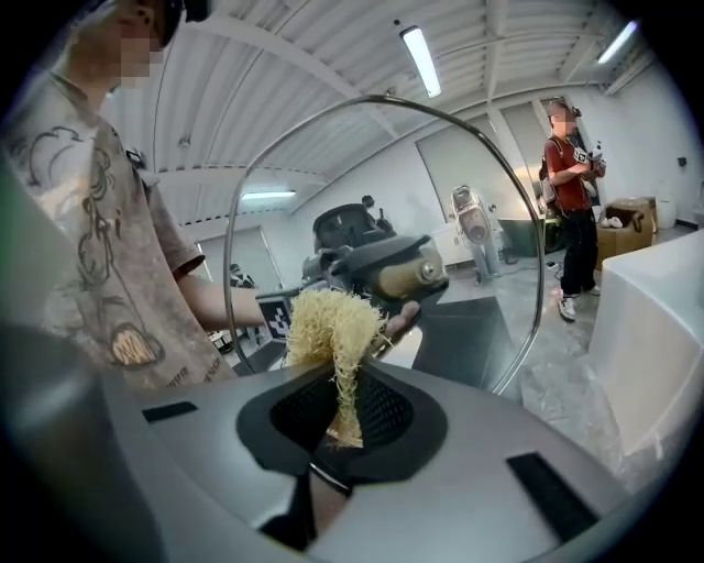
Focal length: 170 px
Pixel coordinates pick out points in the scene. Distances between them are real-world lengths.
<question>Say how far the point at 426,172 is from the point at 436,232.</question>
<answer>Roughly 1.23 m.</answer>
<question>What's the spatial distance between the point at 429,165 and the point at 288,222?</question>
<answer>Around 4.06 m, point to point.</answer>
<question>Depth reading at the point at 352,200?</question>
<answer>Estimated at 3.66 m.</answer>
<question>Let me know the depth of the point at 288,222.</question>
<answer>4.80 m or so.</answer>
